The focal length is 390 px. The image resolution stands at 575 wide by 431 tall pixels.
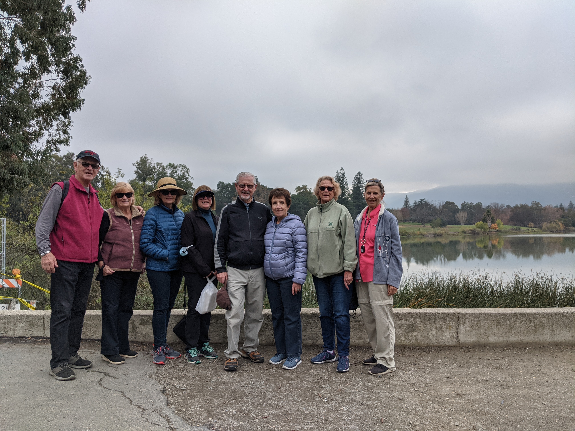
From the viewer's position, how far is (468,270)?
8.82 meters

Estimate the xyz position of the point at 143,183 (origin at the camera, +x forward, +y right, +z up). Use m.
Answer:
(14.29, -5.27, 1.16)

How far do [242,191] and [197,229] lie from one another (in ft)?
2.09

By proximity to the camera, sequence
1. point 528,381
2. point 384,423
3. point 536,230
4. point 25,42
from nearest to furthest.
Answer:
point 384,423 → point 528,381 → point 25,42 → point 536,230

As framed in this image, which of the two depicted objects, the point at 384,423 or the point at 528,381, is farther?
the point at 528,381

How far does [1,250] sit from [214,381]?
375 inches

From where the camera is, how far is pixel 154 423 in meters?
2.77

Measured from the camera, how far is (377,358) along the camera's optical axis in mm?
3891

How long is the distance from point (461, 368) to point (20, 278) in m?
7.43

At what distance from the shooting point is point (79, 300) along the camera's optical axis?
389cm

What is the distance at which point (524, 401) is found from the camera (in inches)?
124

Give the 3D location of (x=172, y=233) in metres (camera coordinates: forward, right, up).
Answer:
(4.23, -1.24, -0.19)

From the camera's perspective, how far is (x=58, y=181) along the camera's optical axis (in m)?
3.62

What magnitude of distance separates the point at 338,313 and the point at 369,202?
1202mm

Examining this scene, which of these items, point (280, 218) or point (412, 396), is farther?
point (280, 218)

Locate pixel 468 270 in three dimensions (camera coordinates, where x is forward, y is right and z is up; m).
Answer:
(9.02, 4.18, -1.27)

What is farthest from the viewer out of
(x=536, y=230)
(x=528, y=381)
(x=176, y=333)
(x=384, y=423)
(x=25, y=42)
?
(x=536, y=230)

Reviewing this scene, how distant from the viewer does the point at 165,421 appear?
280 centimetres

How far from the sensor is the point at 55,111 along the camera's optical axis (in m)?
16.9

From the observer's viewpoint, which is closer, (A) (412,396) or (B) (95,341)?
(A) (412,396)

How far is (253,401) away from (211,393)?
0.39 m

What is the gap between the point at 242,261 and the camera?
4027 millimetres

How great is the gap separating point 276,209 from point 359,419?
208 cm
